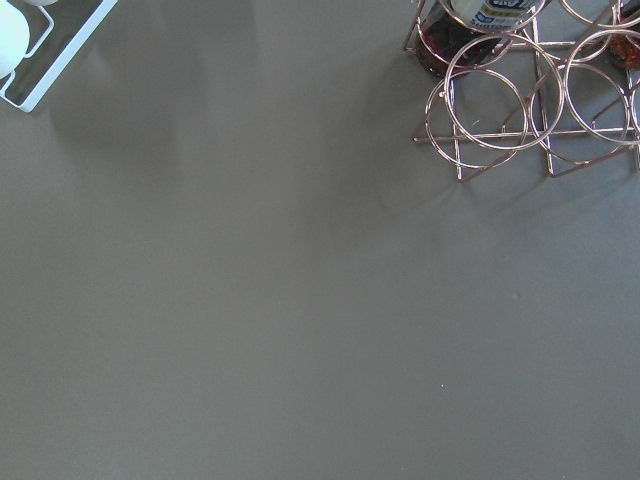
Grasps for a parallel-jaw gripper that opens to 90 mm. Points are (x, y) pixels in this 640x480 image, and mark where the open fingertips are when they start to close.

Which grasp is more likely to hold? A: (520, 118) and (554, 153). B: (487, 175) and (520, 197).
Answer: A

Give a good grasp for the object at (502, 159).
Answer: [[526, 125], [551, 142]]

